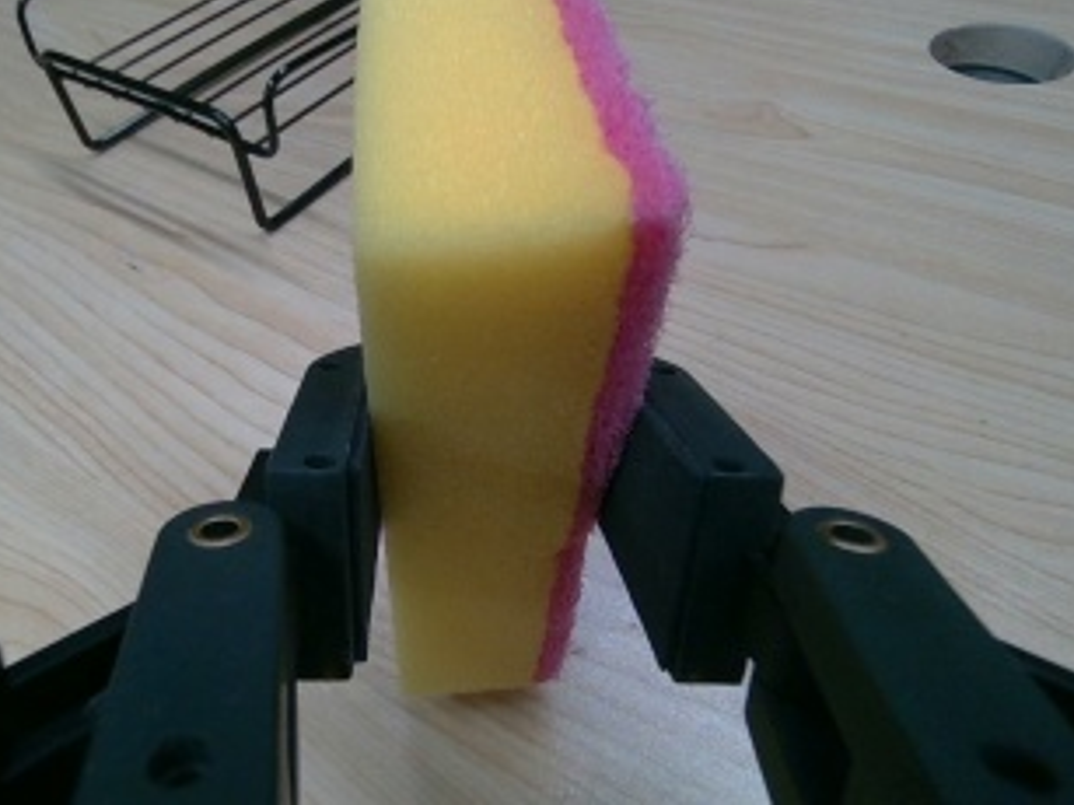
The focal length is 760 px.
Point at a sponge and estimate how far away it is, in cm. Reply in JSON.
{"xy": [519, 194], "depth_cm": 5.6}
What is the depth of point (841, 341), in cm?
20.9
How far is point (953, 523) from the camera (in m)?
0.171
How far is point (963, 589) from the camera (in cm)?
16.1
